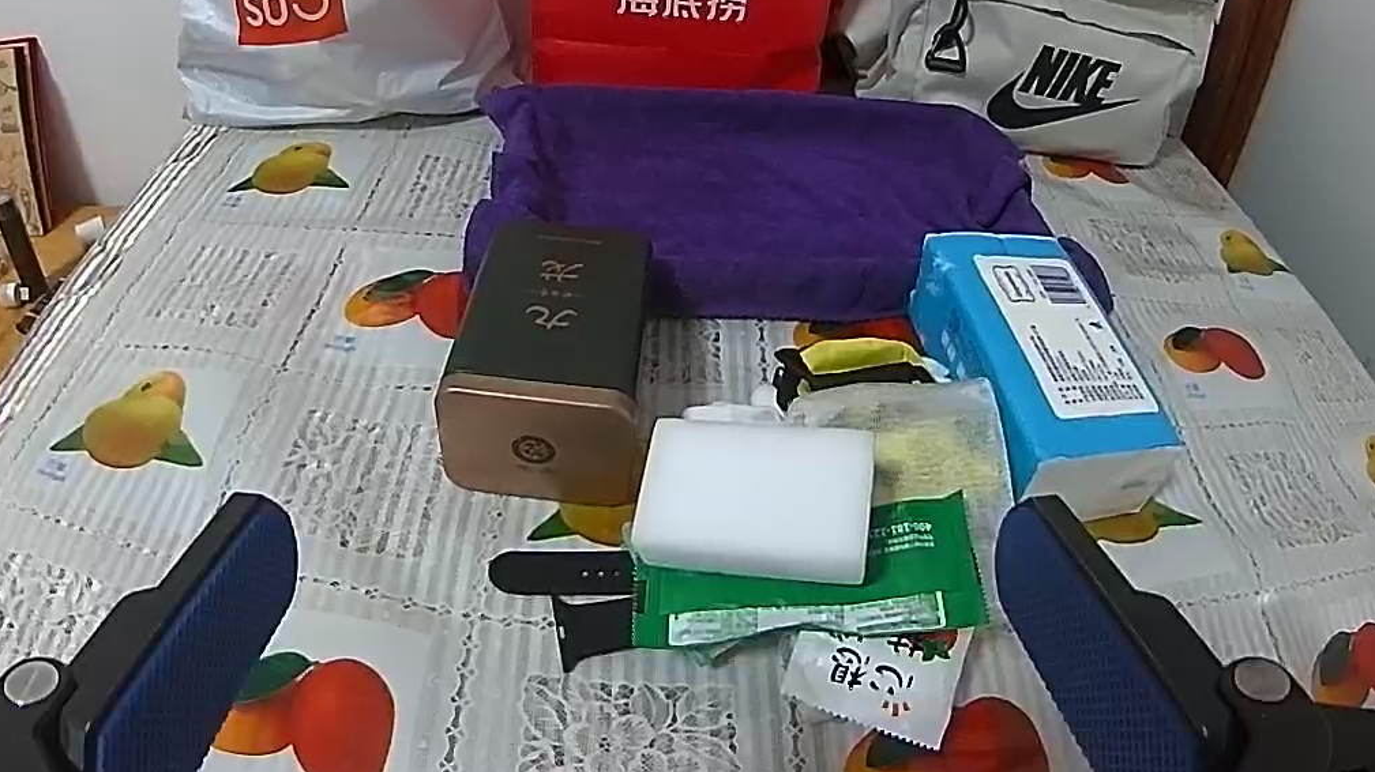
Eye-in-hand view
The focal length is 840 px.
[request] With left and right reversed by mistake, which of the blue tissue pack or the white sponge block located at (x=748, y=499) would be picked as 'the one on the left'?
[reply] the blue tissue pack
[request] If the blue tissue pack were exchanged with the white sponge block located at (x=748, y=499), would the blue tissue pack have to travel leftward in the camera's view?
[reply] yes
